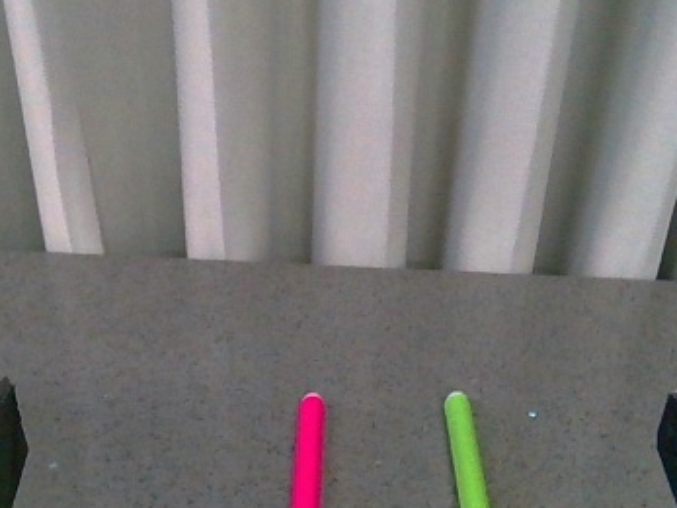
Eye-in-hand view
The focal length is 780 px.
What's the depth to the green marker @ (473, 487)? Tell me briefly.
17.1 inches from the camera.

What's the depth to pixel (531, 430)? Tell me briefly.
19.4 inches from the camera.

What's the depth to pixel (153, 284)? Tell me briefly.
24.3 inches from the camera.

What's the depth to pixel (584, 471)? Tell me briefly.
18.3 inches from the camera.

